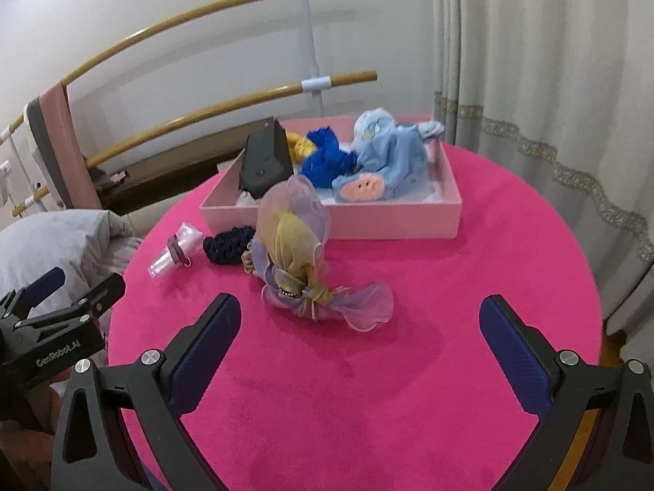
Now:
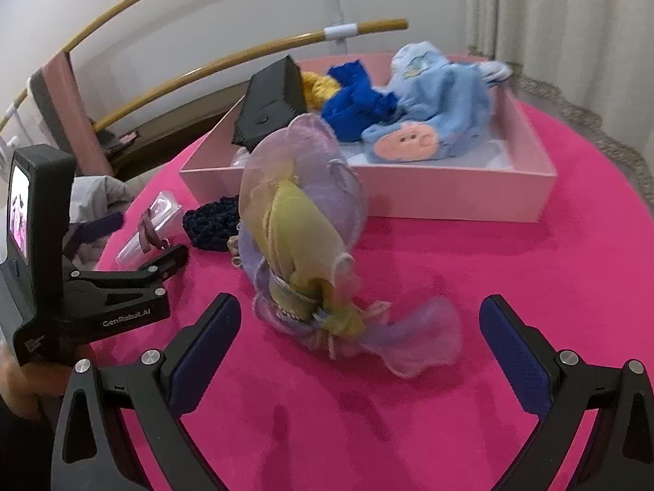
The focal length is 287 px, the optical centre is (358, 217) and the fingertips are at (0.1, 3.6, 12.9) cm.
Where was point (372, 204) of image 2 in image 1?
[337, 231]
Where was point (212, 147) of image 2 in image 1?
[221, 190]
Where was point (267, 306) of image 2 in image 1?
[272, 291]
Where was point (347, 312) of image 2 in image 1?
[322, 286]
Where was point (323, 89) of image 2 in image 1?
[303, 148]
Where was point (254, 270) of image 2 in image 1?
[263, 270]
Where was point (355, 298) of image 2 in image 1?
[327, 282]
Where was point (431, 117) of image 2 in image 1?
[380, 169]
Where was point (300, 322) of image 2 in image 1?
[293, 297]
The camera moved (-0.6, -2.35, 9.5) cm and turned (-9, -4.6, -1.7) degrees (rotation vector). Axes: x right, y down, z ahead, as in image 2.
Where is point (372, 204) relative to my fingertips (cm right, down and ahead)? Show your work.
Match in image 1: (337, 231)
Lens distortion: too large to triangulate
Estimated depth ~ 19.5 cm
Right of the camera = (x - centre x) * depth / focal length = (372 - 358) * 19.5 / 287 = 1.0 cm
Down from the camera = (y - centre y) * depth / focal length = (204 - 217) * 19.5 / 287 = -0.9 cm
Offset = (right, down, depth) - fingertips = (1.0, -0.9, 19.5) - (0.1, 3.6, 12.9) = (0.9, -4.5, 6.6) cm
Between the fingers? no
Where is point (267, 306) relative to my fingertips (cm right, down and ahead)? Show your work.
Match in image 1: (272, 291)
Lens distortion: small
With the camera's turn undone = (272, 291) rotated by (9, 4.6, 1.7) degrees = (297, 241)
Disparity in y = 241 - 306 = -65 px
Pixels from centre = 241 - 217 = 24 px
Depth = (focal length * move down - pixels from centre * move ahead) / disparity = (287 * (-2.35) - 24 * 9.5) / (-65) = (-674.45 - 228) / (-65) = -902.45 / (-65) = 13.9 cm
Right of the camera ~ -4.7 cm
Down from the camera ~ 4.6 cm
Offset = (right, down, depth) - fingertips = (-4.7, 4.6, 13.9) - (0.1, 3.6, 12.9) = (-4.8, 1.0, 1.0) cm
Between the fingers? maybe
